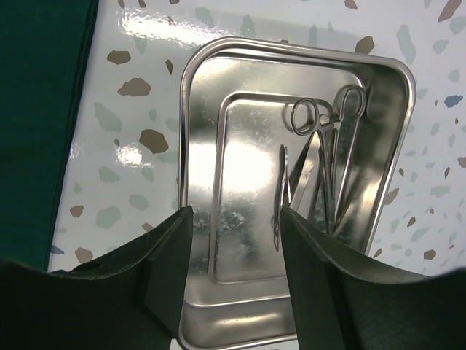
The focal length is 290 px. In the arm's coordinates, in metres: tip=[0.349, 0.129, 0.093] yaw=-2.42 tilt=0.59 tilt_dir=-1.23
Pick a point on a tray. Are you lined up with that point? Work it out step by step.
Tray: pixel (242, 84)
Going straight down, the gripper lands at: (211, 169)
Error right in the picture ≈ 0.024 m
Error up in the picture ≈ 0.063 m
Picture right, in the arm's axes = (cos(yaw), sin(yaw)) = (cos(-2.42), sin(-2.42)) = (-0.751, -0.661)
Picture up, in the arm's axes = (-sin(yaw), cos(yaw)) = (0.661, -0.751)
Move = error right × picture right + error up × picture up = 0.024 × (-0.751, -0.661) + 0.063 × (0.661, -0.751) = (0.024, -0.063) m
Target = tip + move = (0.349, 0.129) + (0.024, -0.063) = (0.373, 0.066) m
Distance to move = √(0.024² + (-0.063)²) = 0.067 m
Lined up (within 0.02 m)? 0.067 ≥ 0.02, so no
